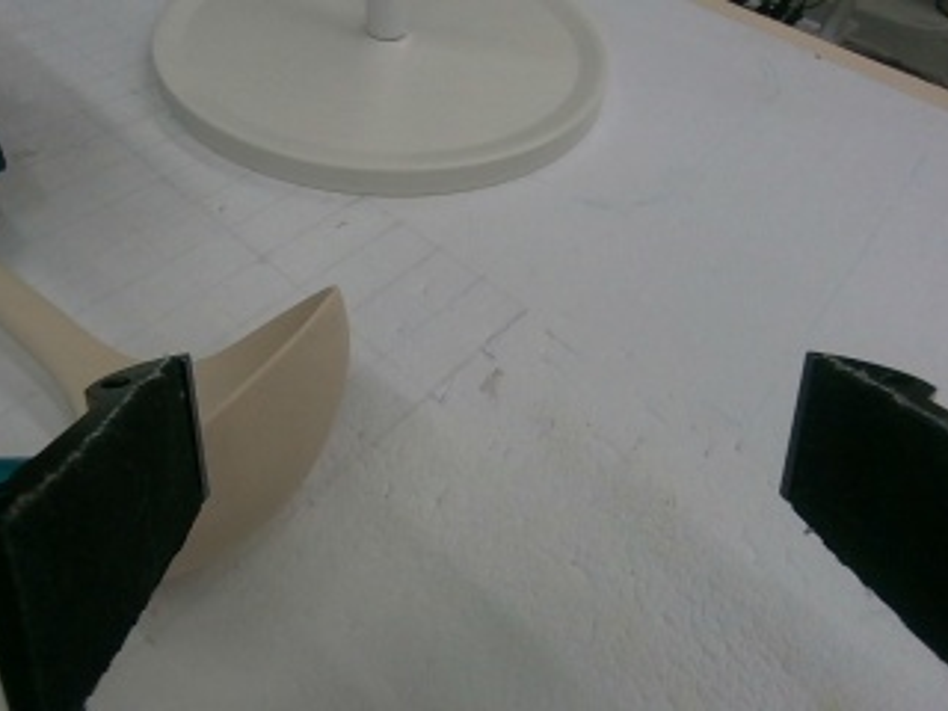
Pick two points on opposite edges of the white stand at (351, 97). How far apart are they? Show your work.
True size: about 17.8 cm
Edges: (167, 97), (599, 97)
Size in the image = 599 - 167 = 432 px
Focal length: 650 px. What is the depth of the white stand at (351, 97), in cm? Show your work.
Distance = focal length * true size / size in the image = 650 * 17.8 / 432 = 26.8 cm
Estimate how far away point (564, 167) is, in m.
0.26
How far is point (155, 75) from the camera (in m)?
0.28
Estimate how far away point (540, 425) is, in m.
0.18
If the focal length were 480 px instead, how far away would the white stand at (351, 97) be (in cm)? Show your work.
Distance = focal length * true size / size in the image = 480 * 17.8 / 432 = 19.8 cm
